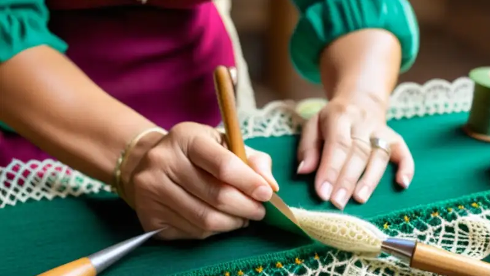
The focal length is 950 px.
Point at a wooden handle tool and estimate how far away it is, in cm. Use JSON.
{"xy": [239, 149], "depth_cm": 72.5}
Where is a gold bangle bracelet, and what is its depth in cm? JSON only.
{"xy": [126, 155], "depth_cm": 75.0}
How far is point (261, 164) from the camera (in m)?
0.734
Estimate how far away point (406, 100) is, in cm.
93.0
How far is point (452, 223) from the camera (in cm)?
72.5
